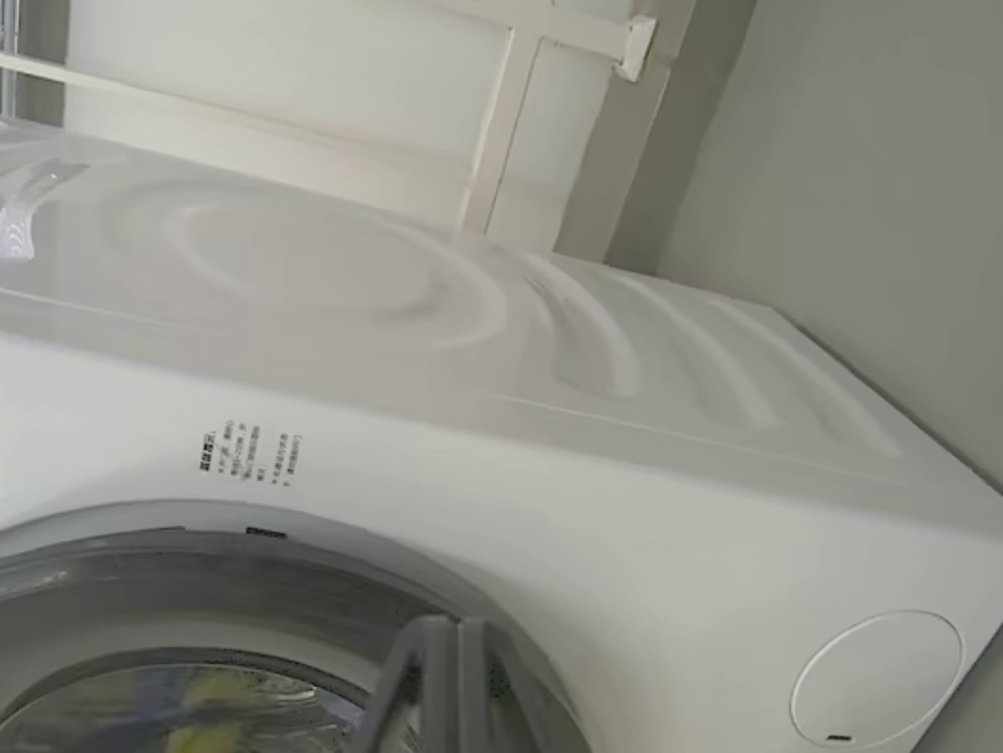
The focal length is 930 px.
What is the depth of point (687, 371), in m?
0.59
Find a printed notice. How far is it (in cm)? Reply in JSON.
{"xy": [246, 451], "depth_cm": 44.1}
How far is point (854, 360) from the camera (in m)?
0.76
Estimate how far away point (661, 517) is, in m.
0.48
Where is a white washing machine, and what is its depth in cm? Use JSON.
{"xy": [27, 422], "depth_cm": 42.4}
